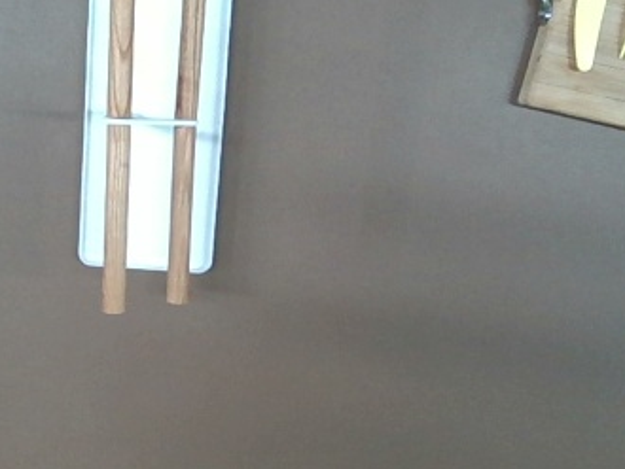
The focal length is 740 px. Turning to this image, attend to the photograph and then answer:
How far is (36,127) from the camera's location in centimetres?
54.0

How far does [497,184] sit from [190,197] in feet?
0.849

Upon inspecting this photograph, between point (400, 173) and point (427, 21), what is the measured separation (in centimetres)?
11.6

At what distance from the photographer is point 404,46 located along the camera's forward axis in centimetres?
57.6

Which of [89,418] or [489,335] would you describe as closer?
[89,418]

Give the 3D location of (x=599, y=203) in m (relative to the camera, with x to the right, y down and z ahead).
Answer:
(0.227, -0.025, 0.627)

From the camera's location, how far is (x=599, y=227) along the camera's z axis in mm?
631

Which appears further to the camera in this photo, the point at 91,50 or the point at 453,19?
the point at 453,19

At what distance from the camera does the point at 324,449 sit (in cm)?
63.0

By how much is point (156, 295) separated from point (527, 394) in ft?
1.064

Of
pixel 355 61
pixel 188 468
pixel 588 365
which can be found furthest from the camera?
pixel 588 365

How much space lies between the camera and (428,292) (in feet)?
2.026

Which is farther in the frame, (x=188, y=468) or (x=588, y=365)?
(x=588, y=365)

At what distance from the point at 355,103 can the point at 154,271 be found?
205 millimetres

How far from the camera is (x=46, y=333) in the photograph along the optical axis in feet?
1.875

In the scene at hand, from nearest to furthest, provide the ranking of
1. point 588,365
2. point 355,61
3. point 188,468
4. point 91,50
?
point 91,50 < point 355,61 < point 188,468 < point 588,365

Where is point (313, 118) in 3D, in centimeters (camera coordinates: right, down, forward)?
(-0.1, -9.0, 57.5)

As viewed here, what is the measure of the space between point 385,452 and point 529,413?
127mm

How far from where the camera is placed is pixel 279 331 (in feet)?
1.979

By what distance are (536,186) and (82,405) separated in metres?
0.409

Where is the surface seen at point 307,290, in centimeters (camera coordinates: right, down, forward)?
(-0.5, 4.5, 60.0)

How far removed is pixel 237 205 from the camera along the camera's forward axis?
1.896 ft

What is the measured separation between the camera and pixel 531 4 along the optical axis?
58.6 cm
